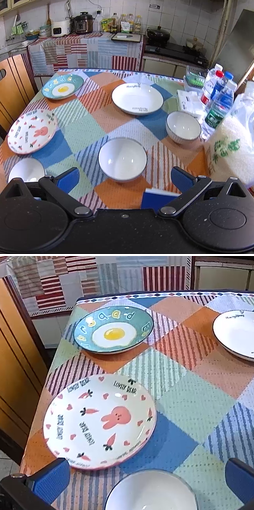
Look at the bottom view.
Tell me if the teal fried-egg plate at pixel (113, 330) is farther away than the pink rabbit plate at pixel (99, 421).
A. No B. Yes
B

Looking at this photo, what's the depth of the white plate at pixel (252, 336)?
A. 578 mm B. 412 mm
A

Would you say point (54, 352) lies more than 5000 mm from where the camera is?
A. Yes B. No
B

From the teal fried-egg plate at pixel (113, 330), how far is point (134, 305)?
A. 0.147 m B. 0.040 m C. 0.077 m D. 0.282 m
A

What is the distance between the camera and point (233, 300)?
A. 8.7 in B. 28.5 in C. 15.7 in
B

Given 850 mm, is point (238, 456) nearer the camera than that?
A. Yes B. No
A

